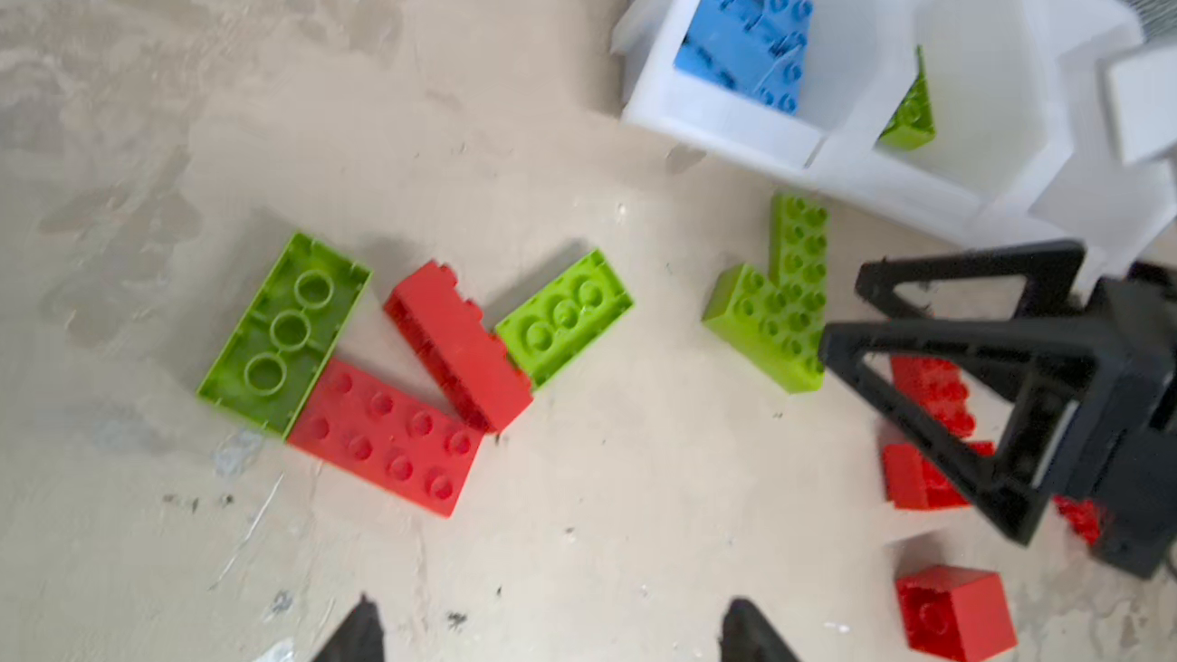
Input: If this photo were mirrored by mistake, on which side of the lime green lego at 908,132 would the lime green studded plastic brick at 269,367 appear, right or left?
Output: Right.
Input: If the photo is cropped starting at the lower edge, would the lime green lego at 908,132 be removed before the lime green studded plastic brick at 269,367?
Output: No.
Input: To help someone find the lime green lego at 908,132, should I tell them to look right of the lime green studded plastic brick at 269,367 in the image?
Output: Yes.
